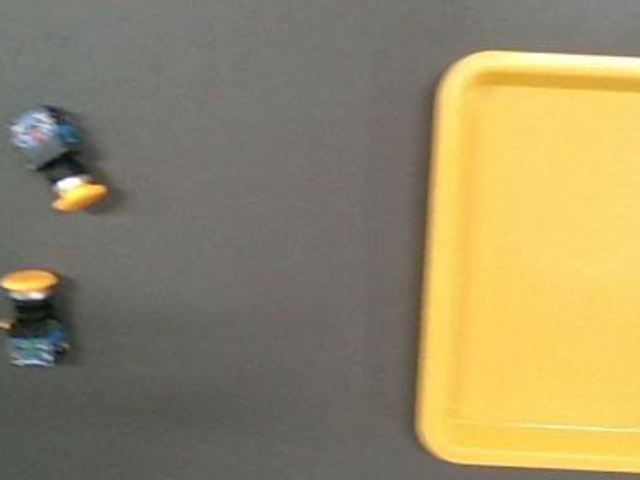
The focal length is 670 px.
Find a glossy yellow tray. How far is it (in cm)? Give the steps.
Pixel: (604, 210)
Opposite edges: (595, 469), (620, 58)
Size in pixels = √((620 - 595)² + (469 - 58)²) = 412 px
Physical size ≈ 33.2 cm
Depth = focal length × physical size / size in pixels = 670 × 33.2 / 412 = 54.0 cm
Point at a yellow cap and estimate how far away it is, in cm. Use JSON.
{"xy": [18, 282], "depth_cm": 54.0}
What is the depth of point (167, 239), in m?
0.555
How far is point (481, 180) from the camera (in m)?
0.527
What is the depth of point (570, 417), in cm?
57.4
